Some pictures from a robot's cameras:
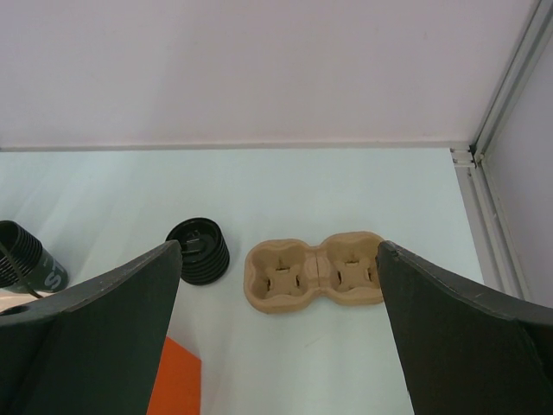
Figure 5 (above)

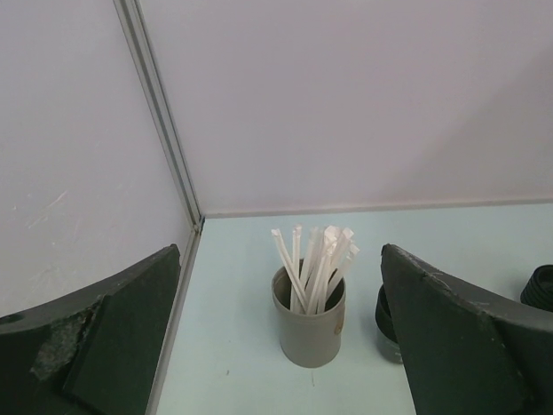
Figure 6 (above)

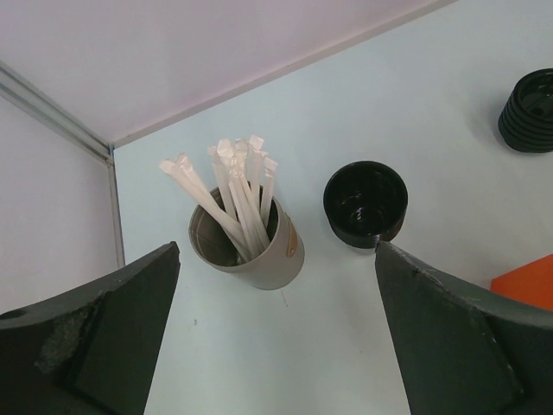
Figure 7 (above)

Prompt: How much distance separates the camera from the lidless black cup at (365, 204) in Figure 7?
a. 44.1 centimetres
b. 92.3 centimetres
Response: a

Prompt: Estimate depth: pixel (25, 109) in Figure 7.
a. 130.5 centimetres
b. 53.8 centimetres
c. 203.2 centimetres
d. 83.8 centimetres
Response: b

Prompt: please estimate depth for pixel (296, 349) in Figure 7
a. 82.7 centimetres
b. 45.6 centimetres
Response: b

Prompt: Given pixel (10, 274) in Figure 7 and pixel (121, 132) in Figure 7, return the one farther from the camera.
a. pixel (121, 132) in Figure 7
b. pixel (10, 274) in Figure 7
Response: a

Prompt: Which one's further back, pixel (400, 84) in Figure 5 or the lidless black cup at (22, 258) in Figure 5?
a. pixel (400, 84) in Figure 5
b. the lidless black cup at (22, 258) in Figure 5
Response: a

